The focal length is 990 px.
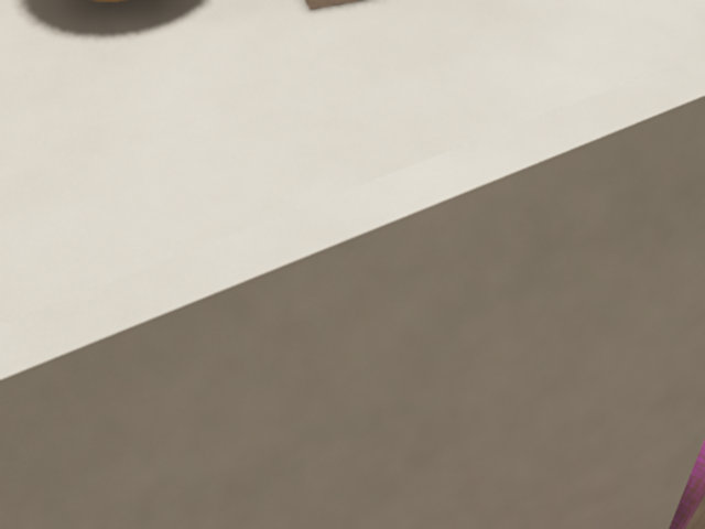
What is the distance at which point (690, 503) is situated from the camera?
0.555 m

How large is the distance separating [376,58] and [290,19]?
3.7 cm

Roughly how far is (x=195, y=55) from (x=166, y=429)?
0.120 metres

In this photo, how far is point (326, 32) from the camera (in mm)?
321

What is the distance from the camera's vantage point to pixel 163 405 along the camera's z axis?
10.17 inches

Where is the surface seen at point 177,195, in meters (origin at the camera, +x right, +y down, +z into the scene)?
(-0.047, -0.019, 0.267)

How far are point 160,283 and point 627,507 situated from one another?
319 millimetres

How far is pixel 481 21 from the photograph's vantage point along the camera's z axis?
12.73 inches

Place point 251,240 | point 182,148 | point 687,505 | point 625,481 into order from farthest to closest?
point 687,505, point 625,481, point 182,148, point 251,240

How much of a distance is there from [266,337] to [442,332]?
6.4 centimetres

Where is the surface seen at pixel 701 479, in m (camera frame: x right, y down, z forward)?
(0.198, 0.123, 0.565)

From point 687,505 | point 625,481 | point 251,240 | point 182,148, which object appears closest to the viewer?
point 251,240

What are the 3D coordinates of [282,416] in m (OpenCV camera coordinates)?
(-0.020, 0.044, 0.288)

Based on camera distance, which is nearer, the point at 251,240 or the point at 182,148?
the point at 251,240

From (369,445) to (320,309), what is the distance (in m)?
0.076

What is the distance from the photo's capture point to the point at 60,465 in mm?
253

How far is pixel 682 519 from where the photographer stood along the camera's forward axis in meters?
0.548

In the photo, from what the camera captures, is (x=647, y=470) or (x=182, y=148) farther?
(x=647, y=470)

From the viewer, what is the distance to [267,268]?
0.809 feet

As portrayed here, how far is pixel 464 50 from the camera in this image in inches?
12.29

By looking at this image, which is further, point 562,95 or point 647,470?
point 647,470

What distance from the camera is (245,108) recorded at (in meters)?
0.294

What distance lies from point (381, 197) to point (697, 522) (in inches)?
51.14
